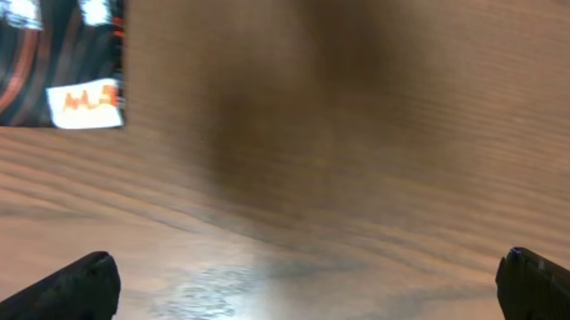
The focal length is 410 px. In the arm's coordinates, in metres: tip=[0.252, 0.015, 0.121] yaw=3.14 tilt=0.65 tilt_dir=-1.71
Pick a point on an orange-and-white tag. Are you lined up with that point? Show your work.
Orange-and-white tag: pixel (83, 103)
Going straight down, the gripper lands at: (283, 232)
Error right in the image ≈ -0.108 m
Error up in the image ≈ 0.068 m
Image right, in the arm's axes = (cos(yaw), sin(yaw)) = (cos(3.14), sin(3.14)) = (-1.000, 0.002)
Image up, in the arm's axes = (-sin(yaw), cos(yaw)) = (-0.002, -1.000)
Move = error right × image right + error up × image up = -0.108 × (-1.000, 0.002) + 0.068 × (-0.002, -1.000) = (0.108, -0.068) m
New position = tip + move = (0.252, 0.015) + (0.108, -0.068) = (0.360, -0.053) m
Distance to move = √(0.108² + (-0.068)²) = 0.128 m
Lined up (within 0.02 m)? 0.128 ≥ 0.02, so no
